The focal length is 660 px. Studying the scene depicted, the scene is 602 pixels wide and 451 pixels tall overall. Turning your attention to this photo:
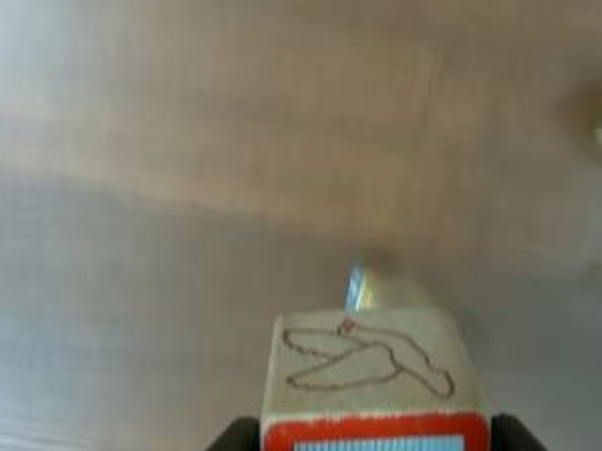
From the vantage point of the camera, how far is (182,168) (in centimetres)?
31.9

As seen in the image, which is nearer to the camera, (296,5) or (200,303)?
(296,5)

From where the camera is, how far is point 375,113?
0.32 metres

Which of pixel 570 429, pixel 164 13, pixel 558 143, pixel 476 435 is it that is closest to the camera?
pixel 476 435

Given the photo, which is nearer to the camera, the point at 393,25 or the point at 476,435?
the point at 476,435

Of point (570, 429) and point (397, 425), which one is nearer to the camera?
point (397, 425)

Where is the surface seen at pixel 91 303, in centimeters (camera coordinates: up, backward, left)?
(-3.7, -33.0, 10.0)

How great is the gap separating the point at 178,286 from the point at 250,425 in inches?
9.73

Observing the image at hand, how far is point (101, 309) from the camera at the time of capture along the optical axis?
0.33 meters

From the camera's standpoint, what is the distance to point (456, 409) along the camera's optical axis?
0.08m

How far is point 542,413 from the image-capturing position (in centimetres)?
35.8

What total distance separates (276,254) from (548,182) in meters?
0.14

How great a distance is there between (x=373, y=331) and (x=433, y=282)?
0.790 feet

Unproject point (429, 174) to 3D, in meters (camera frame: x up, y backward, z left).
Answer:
(0.026, -0.325, -0.065)

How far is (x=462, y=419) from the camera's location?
0.272 feet

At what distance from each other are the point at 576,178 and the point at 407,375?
0.28 metres

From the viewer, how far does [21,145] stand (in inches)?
12.32

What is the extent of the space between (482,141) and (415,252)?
6.6 cm

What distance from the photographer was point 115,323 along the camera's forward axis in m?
0.33

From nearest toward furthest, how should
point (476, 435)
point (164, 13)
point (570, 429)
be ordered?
point (476, 435) < point (164, 13) < point (570, 429)

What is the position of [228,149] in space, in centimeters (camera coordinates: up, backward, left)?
(3.6, -31.8, 3.4)

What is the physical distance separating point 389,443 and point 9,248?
28.0 cm

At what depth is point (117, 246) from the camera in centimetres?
32.5
